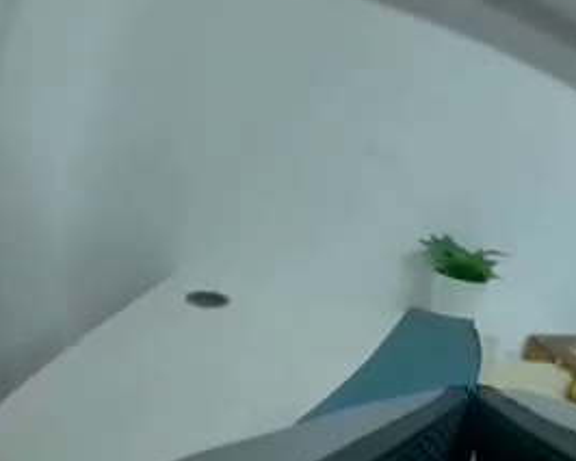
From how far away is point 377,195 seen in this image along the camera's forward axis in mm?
602

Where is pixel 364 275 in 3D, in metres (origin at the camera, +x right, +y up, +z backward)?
(0.141, -0.088, -0.626)

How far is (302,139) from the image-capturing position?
0.605 metres

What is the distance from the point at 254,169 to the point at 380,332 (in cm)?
35.7

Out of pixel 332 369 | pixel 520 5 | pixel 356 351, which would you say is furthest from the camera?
pixel 520 5

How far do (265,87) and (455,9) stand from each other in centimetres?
41.0

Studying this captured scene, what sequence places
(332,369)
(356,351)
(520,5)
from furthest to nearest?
(520,5) → (356,351) → (332,369)

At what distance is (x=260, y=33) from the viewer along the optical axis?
0.588m

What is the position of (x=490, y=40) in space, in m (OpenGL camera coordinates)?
(0.376, 0.412, -0.530)

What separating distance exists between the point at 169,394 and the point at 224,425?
0.067m

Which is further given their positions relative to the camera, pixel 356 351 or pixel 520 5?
pixel 520 5

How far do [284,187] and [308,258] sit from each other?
5.39 inches

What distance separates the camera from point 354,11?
22.10 inches

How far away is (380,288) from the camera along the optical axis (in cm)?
62.5

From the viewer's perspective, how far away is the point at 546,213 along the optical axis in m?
0.558

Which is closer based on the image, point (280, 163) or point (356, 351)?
point (356, 351)

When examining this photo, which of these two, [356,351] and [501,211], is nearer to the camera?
[356,351]

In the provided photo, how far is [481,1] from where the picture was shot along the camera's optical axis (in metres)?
0.521

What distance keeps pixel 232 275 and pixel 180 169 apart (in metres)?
0.210

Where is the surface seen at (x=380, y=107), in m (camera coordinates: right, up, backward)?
(0.155, 0.232, -0.579)

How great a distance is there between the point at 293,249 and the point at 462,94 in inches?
17.67

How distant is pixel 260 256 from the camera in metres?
0.642

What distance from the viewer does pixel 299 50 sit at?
0.583 meters
